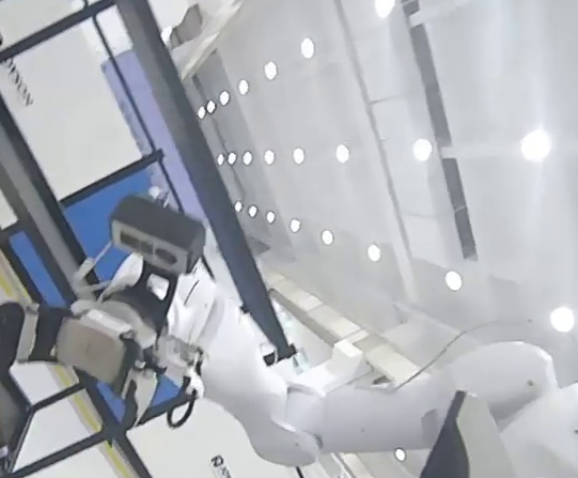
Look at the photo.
- Now determine: the spot at 527,111 or the spot at 103,163, which is farther from the camera?
- the spot at 527,111
- Looking at this photo, what's the depth of the spot at 248,118 (metres)? A rough figure will do.
- 7.8 metres
- Judging by depth only, is the spot at 503,105 nearer to the viewer than the spot at 57,126?
- no
- distance from camera to the spot at 391,24 (metres)? A rough figure will do.
- 6.0 metres
- Report the depth value at the spot at 524,465. (in metres) A rough figure will do.
- 0.4 metres
- Any idea how far the spot at 524,465 is from the spot at 57,126 (metres)? A rough figure will do.
- 2.8 metres
